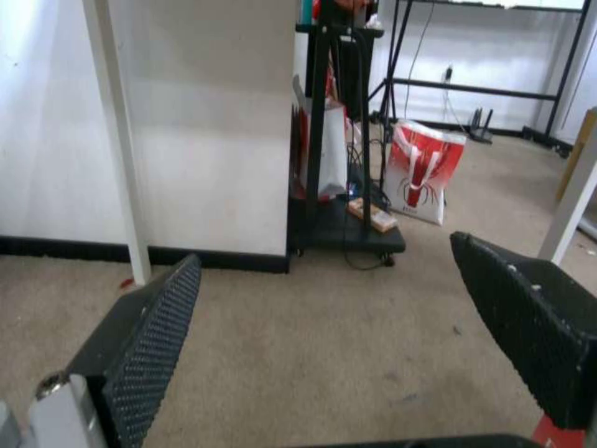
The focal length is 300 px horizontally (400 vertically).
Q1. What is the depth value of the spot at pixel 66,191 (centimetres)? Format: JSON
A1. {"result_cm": 86.0}

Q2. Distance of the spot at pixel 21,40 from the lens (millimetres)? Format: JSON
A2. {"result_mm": 721}

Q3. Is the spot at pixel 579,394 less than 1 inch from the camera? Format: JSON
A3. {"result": false}

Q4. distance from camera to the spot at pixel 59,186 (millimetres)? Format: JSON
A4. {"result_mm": 853}

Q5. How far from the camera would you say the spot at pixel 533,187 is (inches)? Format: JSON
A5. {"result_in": 72.5}

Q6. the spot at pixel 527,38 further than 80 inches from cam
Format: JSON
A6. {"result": true}

